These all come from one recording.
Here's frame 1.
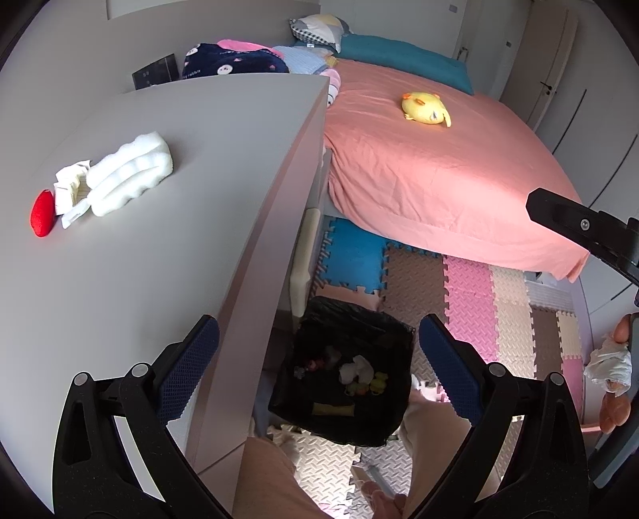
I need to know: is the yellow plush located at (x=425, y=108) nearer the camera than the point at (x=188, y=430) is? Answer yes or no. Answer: No
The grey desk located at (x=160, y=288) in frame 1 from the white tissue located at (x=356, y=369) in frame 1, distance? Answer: approx 73.8 cm
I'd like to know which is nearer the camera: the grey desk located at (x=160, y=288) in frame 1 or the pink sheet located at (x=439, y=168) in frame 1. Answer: The grey desk.
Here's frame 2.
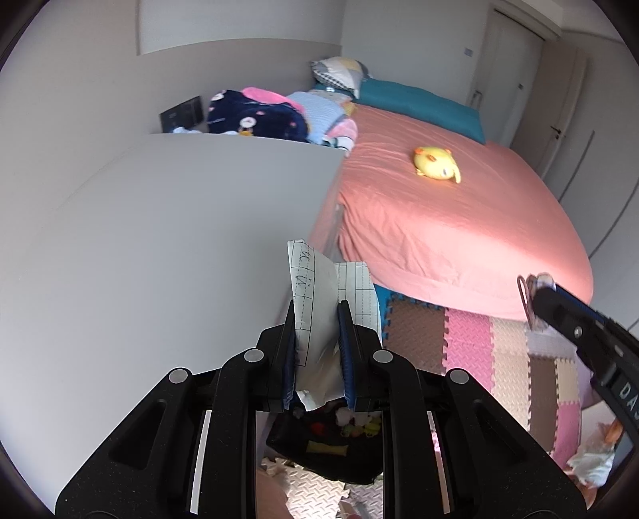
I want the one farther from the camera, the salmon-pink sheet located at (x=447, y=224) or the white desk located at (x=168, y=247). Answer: It would be the salmon-pink sheet.
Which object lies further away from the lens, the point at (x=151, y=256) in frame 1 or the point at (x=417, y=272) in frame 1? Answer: The point at (x=417, y=272) in frame 1 is the more distant one.
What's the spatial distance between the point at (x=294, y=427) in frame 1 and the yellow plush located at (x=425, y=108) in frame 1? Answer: They're about 125.3 cm apart.
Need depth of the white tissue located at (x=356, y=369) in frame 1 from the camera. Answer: It's 73.3 cm away.
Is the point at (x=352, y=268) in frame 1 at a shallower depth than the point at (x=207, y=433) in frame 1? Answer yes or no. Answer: No
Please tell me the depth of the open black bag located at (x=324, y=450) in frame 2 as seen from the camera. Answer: Estimated at 63.0 cm.
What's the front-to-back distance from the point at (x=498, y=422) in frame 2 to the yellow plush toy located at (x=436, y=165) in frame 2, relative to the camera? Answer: About 85.4 cm further away.
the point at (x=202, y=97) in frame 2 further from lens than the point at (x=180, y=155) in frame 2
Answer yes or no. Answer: Yes
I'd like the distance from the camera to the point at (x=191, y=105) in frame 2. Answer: Maybe 55.3 cm.
